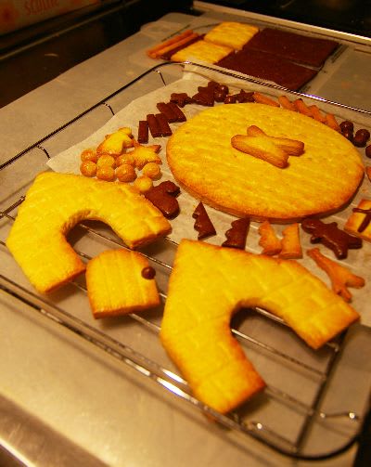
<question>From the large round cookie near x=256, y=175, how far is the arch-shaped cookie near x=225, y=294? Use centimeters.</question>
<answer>Best guess: 12.9 centimeters.</answer>
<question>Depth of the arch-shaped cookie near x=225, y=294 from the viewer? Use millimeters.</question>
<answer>Around 450 millimeters.</answer>
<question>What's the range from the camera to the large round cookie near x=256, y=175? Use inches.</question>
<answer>About 21.3 inches from the camera.</answer>
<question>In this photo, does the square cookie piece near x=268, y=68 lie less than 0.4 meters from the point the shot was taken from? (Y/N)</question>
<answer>N</answer>
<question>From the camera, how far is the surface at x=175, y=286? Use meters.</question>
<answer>Maybe 0.456 meters.</answer>
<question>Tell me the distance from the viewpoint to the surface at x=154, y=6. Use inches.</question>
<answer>Around 35.4 inches.</answer>
